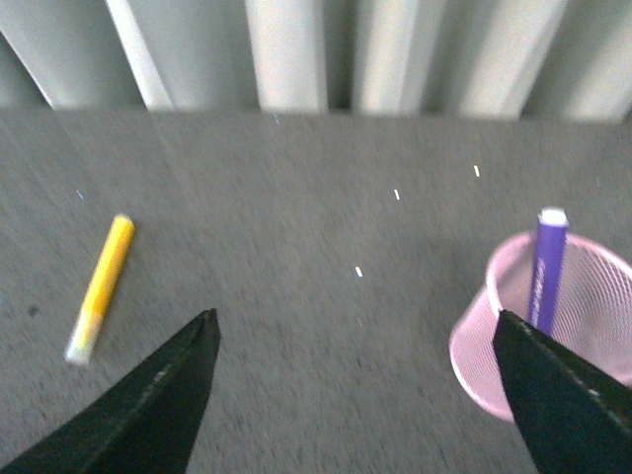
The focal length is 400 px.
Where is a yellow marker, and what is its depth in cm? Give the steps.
Pixel: (100, 291)
Endpoints: (74, 363), (126, 216)
Apparent size = √((126 - 74)² + (363 - 216)²) = 156 px
Physical size ≈ 13.2 cm
Depth = focal length · physical size / apparent size = 400 · 13.2 / 156 = 33.8 cm
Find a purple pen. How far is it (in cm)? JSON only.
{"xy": [551, 222], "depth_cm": 21.2}
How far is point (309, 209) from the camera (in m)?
0.382
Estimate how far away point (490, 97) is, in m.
0.458
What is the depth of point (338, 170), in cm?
41.7
